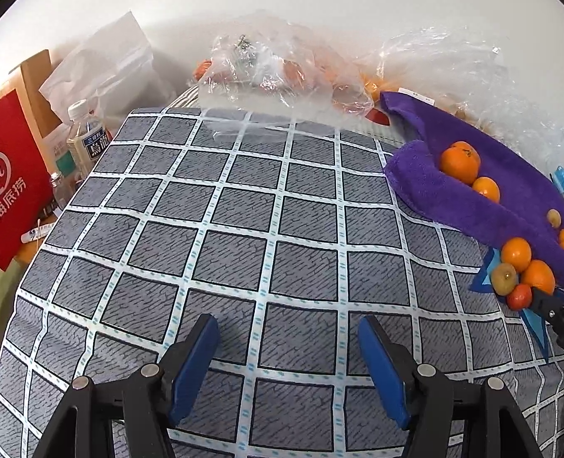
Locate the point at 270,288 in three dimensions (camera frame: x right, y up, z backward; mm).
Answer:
(-6, -31, -131)

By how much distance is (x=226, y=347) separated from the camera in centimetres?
10.7

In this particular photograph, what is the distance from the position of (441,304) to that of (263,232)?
4.75 inches

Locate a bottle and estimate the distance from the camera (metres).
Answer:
(86, 138), 0.245 metres

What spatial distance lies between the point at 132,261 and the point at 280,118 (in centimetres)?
17.8

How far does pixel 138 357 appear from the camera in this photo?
0.308 ft

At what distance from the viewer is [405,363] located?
7.2 centimetres

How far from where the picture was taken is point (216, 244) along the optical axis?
145 millimetres

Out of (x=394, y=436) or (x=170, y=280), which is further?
(x=170, y=280)

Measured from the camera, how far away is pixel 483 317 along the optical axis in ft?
0.42

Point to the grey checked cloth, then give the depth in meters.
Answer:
(225, 230), 0.151 meters

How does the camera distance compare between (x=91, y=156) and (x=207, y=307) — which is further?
(x=91, y=156)

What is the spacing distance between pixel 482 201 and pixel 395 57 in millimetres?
292

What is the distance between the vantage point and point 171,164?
186 mm

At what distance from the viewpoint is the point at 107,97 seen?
291 millimetres

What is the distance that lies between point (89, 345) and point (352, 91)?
0.953ft

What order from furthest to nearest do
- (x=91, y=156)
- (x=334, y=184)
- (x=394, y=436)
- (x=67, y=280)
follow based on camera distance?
(x=91, y=156)
(x=334, y=184)
(x=67, y=280)
(x=394, y=436)

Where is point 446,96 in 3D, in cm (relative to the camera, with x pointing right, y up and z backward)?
(27.1, 23.0, -32.5)

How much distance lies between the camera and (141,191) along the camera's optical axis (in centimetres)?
16.4
